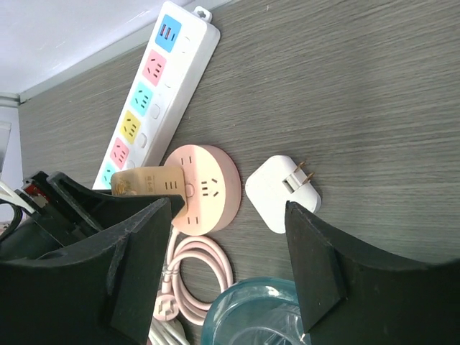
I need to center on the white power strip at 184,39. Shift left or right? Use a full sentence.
The white power strip lies to the gripper's left.

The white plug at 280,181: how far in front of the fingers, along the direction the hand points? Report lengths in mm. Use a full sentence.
The gripper's remaining advance to be level with the white plug at 280,181 is 79 mm.

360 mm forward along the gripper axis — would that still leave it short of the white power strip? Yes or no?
no

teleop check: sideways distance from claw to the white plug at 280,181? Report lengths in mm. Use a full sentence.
With respect to the gripper tips, the lateral displacement of the white plug at 280,181 is 48 mm to the right.

